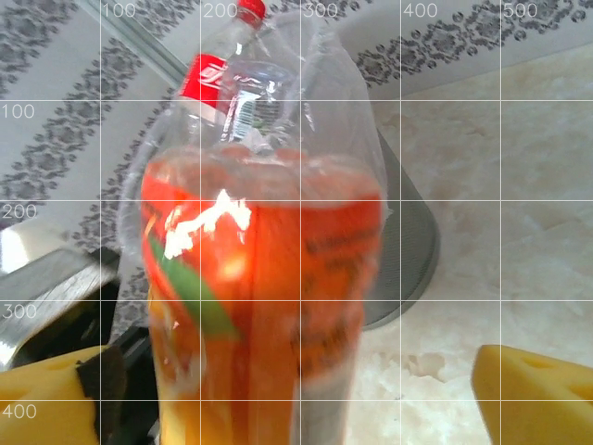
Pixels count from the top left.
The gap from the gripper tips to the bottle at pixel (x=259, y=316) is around 2.3 centimetres.
